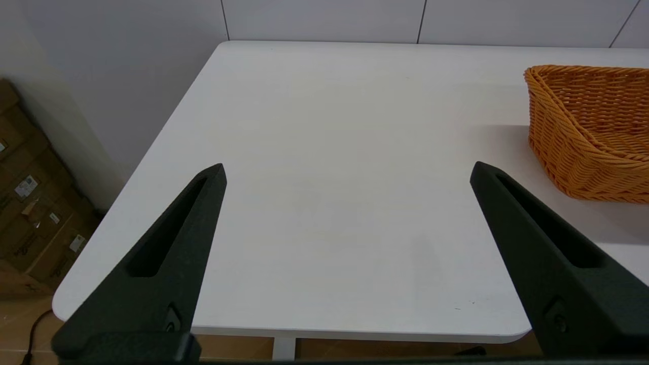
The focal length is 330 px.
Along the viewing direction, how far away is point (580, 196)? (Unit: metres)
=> Roughly 0.379 metres from the viewpoint.
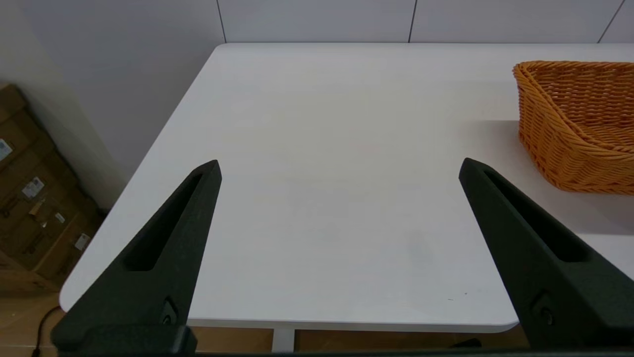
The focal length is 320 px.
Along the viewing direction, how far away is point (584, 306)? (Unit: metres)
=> Roughly 0.066 metres from the viewpoint.
